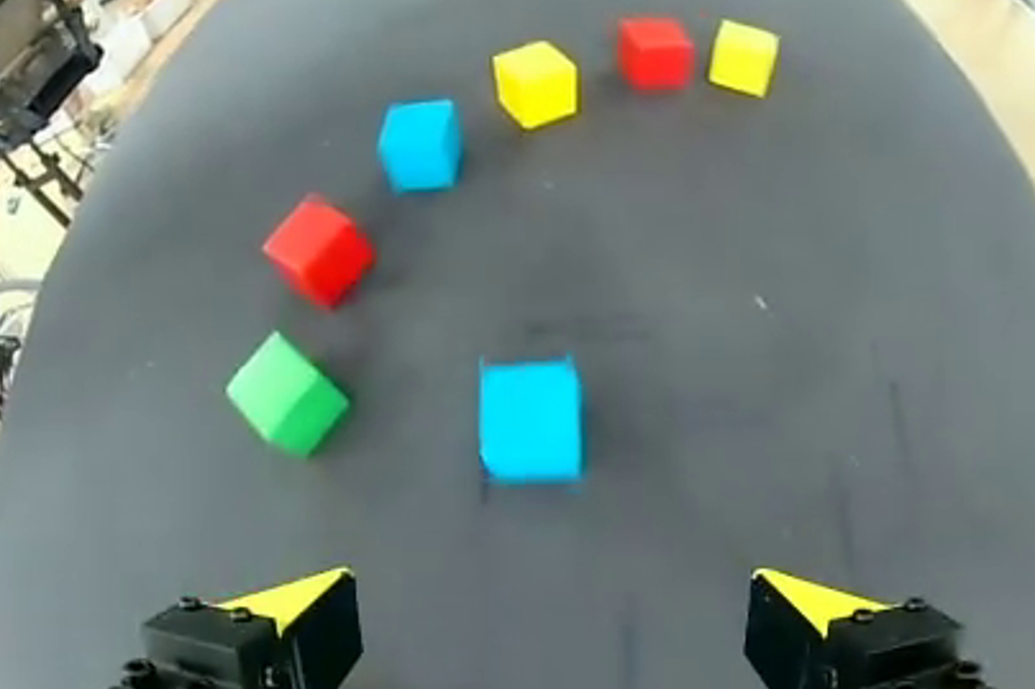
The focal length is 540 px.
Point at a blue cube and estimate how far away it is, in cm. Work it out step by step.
Position in the image: (529, 423)
Endpoints: (480, 420), (582, 420)
Size in pixels = 582 - 480 = 102 px
True size ~ 3.1 cm
Distance = focal length * true size / size in pixels = 540 * 3.1 / 102 = 16.4 cm
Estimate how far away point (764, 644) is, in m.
0.095
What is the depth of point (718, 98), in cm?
26.1
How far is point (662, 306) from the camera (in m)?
0.212
